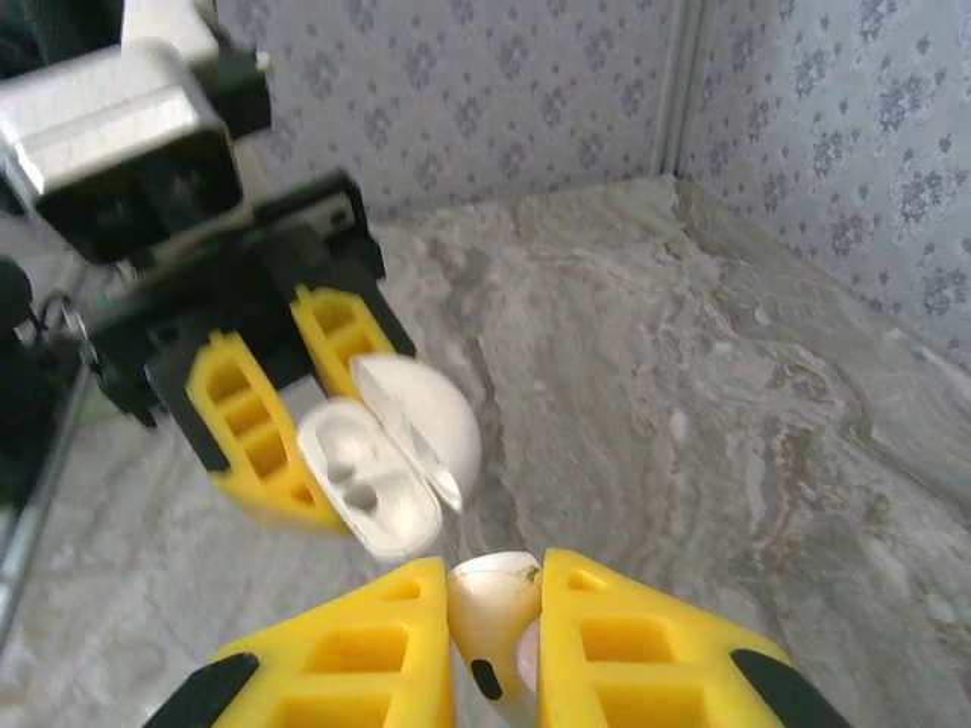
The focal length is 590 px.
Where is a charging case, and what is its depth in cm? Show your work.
Location: (392, 454)
Endpoints: (339, 513), (451, 382)
Apparent size = sqrt((451 - 339)^2 + (513 - 382)^2) = 172 px
True size: about 4.1 cm
Depth = focal length * true size / apparent size = 590 * 4.1 / 172 = 14.1 cm
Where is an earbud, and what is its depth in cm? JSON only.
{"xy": [493, 590], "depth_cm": 8.3}
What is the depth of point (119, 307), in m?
0.167
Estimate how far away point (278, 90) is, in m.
0.672
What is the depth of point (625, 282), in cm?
61.0
